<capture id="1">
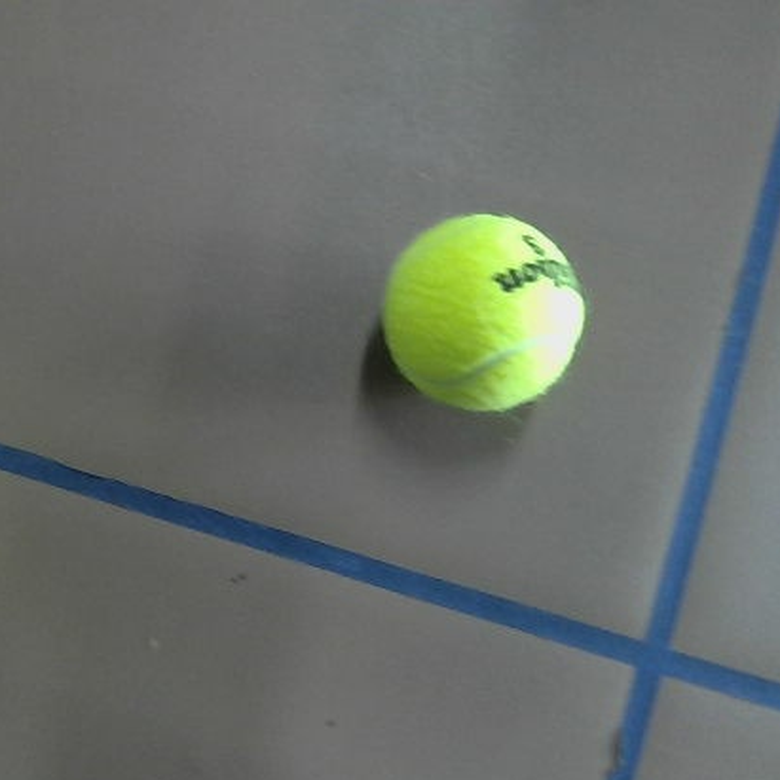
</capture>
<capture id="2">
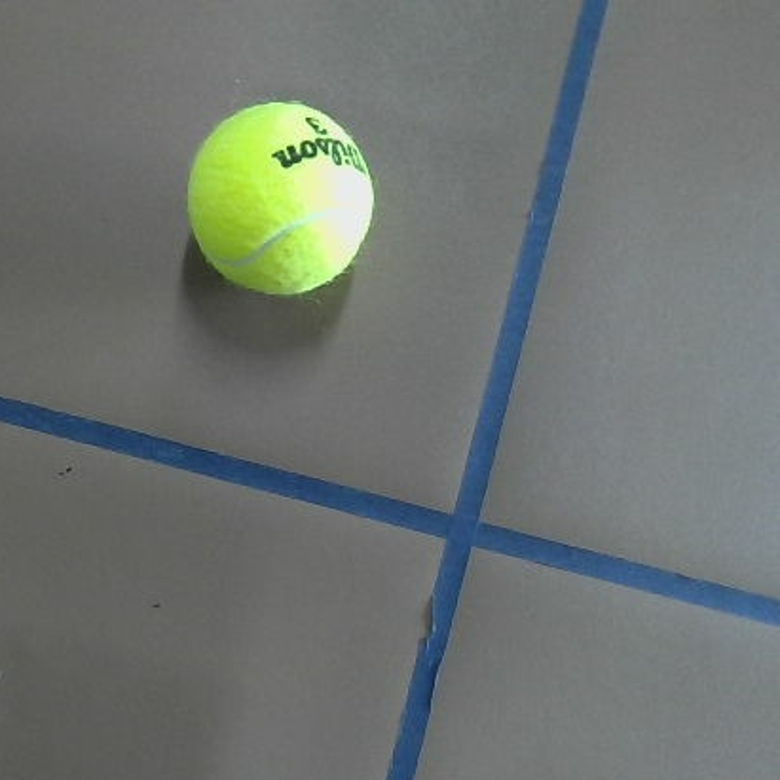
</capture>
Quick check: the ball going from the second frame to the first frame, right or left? Right
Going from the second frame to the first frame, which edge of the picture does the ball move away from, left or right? Left
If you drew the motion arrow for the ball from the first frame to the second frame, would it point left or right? Left
